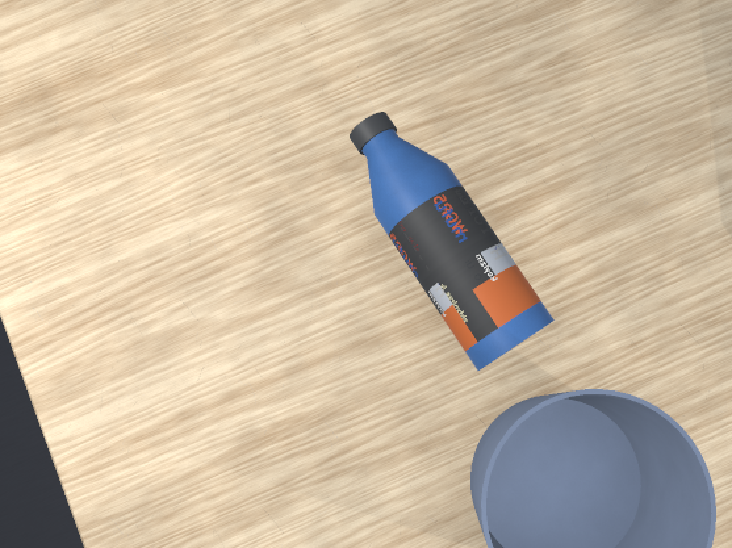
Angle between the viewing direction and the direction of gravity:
10°
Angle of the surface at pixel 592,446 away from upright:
90°
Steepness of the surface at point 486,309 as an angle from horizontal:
12°
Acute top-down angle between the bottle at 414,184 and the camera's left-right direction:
57°
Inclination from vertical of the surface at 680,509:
0°
